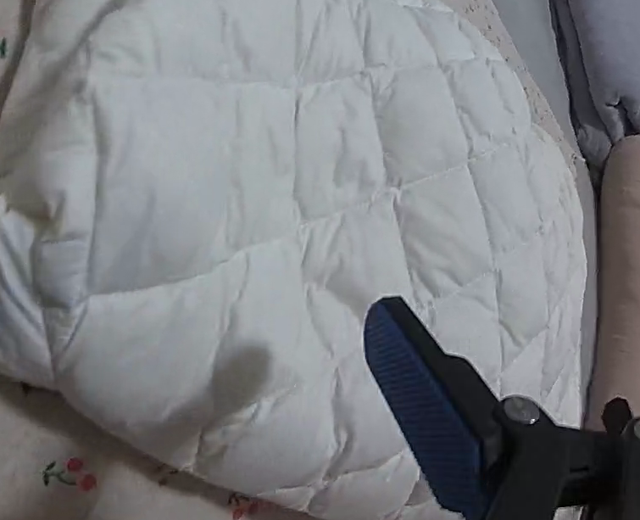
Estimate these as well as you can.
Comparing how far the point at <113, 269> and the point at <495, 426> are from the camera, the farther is the point at <113, 269>.
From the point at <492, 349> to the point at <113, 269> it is eighteen centimetres.
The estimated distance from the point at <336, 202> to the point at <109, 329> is nine centimetres.
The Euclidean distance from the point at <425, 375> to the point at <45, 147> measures ten centimetres.
